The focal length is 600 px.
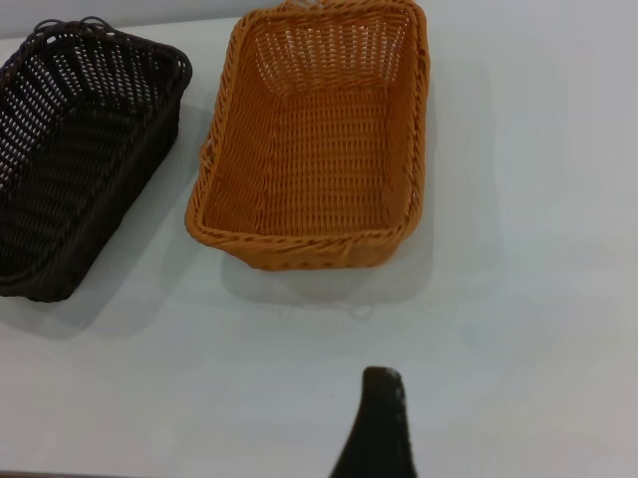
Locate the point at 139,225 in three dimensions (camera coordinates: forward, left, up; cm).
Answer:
(62.1, 17.8, 1.9)

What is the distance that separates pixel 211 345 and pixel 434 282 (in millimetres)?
202

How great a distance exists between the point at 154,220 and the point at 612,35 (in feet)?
1.705

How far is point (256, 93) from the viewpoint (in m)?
0.638

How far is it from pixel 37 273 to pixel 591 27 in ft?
1.999

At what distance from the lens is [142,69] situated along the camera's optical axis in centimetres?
65.7

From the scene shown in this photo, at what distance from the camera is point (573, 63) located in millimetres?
636

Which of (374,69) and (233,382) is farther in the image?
(374,69)

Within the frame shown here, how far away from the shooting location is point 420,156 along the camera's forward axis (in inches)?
19.29

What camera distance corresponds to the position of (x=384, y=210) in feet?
1.871

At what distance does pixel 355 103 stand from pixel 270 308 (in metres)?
0.253

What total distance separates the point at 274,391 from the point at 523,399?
194mm

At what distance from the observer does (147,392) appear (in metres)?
0.519

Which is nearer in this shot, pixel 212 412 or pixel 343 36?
pixel 212 412

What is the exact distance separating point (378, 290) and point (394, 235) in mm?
98

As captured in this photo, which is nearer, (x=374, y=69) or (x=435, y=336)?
(x=435, y=336)

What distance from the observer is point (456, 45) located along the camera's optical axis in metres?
0.680

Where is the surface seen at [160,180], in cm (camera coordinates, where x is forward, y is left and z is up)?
(64.8, 16.3, 6.8)

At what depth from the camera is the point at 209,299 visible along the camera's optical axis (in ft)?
1.832

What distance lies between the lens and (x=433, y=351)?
494mm

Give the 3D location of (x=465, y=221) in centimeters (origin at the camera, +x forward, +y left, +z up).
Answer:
(55.5, -13.8, 2.1)
